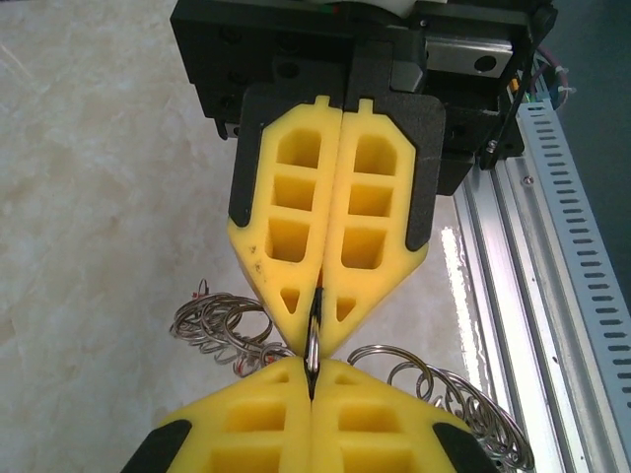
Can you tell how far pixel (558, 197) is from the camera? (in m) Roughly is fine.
0.39 m

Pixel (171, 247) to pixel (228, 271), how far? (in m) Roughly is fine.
0.07 m

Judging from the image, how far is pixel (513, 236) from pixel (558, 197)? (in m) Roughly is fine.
0.07 m

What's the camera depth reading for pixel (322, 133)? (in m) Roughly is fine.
0.10 m

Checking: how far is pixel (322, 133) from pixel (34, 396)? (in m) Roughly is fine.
0.39 m

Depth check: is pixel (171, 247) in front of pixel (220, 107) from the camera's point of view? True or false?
false

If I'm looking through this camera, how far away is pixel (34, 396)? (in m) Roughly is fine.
0.35 m

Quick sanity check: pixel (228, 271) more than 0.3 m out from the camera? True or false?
true

